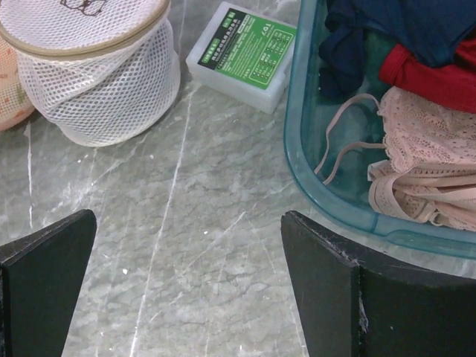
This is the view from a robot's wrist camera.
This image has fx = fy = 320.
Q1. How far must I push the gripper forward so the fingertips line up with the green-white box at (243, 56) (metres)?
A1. Roughly 0.230 metres.

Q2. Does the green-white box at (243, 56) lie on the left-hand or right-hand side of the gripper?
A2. Easy: right.

